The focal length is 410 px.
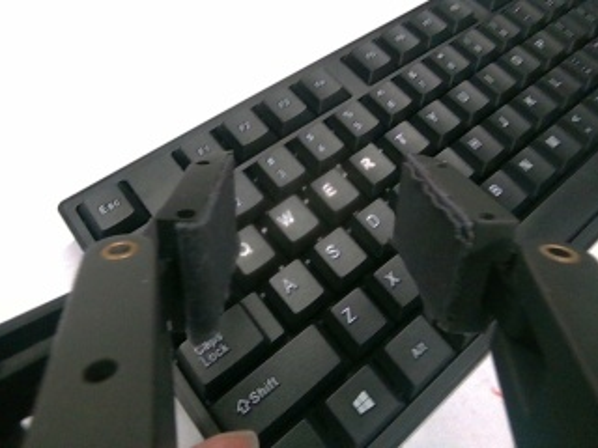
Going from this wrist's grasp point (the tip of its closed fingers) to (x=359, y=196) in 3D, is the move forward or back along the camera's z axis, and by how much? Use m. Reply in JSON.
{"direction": "forward", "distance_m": 0.037}

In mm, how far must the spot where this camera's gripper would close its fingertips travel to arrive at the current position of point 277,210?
32

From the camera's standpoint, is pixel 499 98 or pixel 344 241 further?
pixel 499 98

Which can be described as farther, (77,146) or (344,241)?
(77,146)

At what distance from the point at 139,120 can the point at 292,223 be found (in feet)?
0.291

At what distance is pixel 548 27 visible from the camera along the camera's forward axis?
19.6cm

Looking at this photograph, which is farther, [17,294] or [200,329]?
[17,294]

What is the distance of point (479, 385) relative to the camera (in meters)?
0.139

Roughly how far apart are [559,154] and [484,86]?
4.1cm

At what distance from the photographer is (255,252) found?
0.431 feet

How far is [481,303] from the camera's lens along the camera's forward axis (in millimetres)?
85

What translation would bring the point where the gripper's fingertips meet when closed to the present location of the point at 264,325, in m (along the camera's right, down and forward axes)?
(-0.013, 0.036, 0.016)

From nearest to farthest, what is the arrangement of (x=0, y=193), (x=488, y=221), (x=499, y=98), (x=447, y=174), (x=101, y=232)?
1. (x=488, y=221)
2. (x=447, y=174)
3. (x=101, y=232)
4. (x=0, y=193)
5. (x=499, y=98)

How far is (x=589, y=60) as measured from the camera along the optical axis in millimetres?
187

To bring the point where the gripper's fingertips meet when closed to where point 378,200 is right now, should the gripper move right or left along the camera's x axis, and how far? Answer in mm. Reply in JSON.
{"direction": "right", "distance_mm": 26}

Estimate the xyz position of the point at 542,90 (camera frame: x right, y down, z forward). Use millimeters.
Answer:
(106, -58, 178)

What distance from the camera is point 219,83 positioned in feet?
0.616

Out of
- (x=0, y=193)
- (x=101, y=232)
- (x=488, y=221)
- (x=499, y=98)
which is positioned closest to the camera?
(x=488, y=221)

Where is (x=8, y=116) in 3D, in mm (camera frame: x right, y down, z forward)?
(-124, -46, 168)

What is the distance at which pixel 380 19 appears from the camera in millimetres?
220

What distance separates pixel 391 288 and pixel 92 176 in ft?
0.401

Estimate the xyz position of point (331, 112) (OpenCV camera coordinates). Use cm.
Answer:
(1.3, -4.4, 16.2)

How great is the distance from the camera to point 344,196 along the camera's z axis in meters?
0.143

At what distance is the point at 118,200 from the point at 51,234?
3.6 cm

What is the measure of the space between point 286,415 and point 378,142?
103 mm

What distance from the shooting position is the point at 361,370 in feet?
0.393
